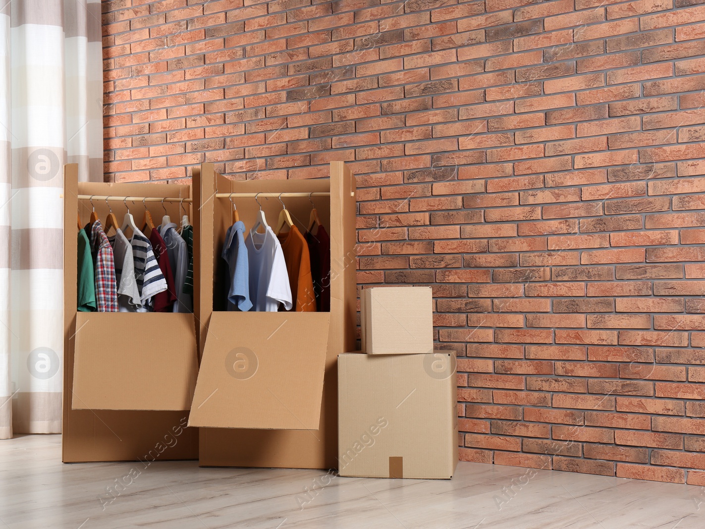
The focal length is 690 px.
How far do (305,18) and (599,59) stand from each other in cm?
153

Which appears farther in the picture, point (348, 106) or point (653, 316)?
point (348, 106)

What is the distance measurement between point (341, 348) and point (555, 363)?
92 centimetres

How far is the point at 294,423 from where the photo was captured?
2700 millimetres

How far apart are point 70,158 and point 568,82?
2.83 meters

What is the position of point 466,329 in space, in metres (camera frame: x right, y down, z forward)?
(0.53, 0.30, 3.20)

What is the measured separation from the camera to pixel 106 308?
3.16 meters

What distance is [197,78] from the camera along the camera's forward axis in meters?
3.96

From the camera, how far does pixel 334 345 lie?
299cm

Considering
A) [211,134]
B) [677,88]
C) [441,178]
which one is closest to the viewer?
[677,88]

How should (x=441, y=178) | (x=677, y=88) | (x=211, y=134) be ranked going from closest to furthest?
(x=677, y=88) → (x=441, y=178) → (x=211, y=134)

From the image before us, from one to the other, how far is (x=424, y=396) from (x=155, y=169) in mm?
2224

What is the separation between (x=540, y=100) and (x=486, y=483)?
64.6 inches

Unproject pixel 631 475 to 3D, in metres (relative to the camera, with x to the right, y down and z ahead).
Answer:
(1.13, 0.85, 2.83)

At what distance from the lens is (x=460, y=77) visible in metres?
3.24

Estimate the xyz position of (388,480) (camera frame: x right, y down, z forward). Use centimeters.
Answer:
(14, 87, 281)

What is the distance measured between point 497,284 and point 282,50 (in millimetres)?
1706

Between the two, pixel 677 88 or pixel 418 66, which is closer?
pixel 677 88

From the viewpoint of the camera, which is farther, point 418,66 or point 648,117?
point 418,66

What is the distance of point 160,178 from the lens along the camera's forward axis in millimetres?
4064

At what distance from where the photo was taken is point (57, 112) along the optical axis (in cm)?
395

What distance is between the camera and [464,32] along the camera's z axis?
3232mm

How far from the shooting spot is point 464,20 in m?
3.23
